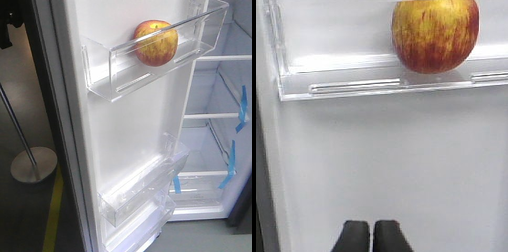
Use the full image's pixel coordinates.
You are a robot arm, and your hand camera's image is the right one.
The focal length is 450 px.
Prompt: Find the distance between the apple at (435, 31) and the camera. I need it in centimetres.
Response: 35 cm.

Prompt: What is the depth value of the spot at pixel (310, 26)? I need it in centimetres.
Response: 40 cm.

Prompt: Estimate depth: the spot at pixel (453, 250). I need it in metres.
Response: 0.56 m.

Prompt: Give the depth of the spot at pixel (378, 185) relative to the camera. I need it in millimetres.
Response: 499 mm.

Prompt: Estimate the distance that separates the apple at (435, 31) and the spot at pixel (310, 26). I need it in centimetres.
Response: 11 cm.

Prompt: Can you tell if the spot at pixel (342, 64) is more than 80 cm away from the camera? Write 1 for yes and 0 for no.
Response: 0

